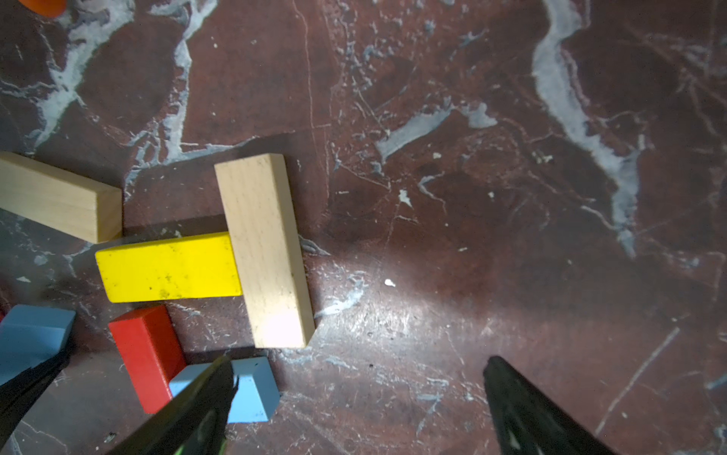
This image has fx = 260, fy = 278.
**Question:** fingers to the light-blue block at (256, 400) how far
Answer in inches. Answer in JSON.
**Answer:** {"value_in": 3.3}

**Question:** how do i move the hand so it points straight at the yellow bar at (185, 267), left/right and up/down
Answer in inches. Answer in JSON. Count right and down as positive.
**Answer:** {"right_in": -3.6, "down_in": -0.3}

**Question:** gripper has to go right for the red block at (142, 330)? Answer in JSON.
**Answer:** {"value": false}

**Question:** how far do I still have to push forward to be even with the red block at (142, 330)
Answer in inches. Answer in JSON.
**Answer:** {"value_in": 1.7}

